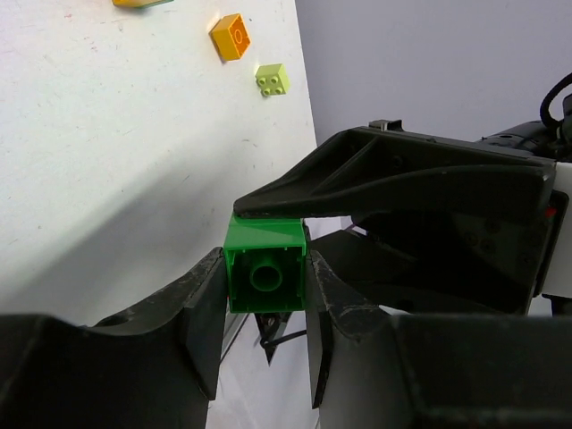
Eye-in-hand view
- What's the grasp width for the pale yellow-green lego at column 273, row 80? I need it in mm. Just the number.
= 40
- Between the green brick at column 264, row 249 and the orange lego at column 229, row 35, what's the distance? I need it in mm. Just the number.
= 280
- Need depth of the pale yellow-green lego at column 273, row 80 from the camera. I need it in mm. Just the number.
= 430
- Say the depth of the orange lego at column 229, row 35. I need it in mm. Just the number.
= 340
